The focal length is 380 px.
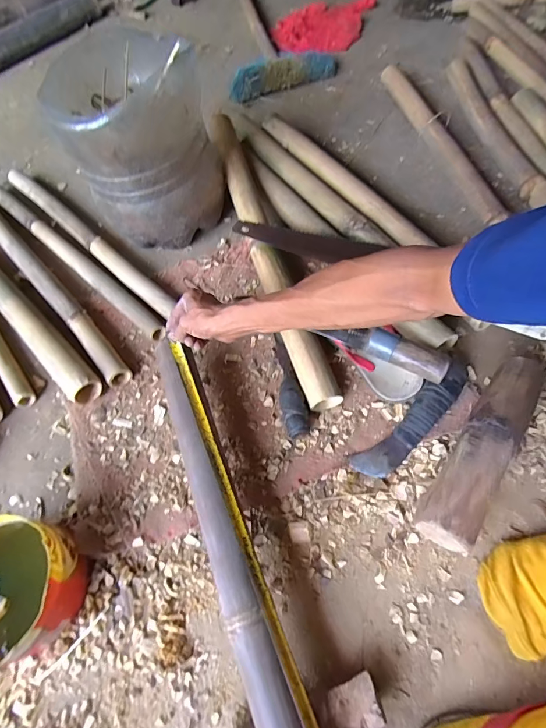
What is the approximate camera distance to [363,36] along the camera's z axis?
1059mm

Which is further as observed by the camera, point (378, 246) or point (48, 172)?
point (48, 172)

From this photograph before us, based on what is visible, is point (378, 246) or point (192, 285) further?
point (192, 285)

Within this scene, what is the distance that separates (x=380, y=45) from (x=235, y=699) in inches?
54.45

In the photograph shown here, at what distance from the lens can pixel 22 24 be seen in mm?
1236

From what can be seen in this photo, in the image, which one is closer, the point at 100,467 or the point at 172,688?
the point at 172,688

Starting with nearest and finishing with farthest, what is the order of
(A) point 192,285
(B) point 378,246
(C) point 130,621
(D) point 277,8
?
(C) point 130,621 < (B) point 378,246 < (A) point 192,285 < (D) point 277,8

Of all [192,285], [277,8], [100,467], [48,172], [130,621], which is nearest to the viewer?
[130,621]

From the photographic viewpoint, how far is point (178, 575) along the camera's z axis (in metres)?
0.48

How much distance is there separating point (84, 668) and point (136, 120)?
69.9cm

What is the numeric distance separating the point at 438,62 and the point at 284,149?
19.24 inches

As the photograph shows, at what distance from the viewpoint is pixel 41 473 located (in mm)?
564

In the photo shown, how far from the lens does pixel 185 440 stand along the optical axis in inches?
19.29

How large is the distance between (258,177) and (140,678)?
79.0 centimetres

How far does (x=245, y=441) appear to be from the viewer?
55.0cm

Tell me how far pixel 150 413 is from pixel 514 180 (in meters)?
0.76

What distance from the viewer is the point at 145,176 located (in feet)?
1.98

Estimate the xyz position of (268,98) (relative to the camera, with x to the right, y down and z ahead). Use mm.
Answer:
(-13, -674, 976)

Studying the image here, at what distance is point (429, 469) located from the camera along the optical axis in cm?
50.5

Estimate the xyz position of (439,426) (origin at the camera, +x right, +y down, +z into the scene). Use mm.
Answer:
(228, 86, 528)

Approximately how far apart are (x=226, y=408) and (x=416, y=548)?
31.2 centimetres

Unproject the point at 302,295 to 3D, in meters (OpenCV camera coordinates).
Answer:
(0.030, -0.070, 0.391)

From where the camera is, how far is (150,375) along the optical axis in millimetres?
617
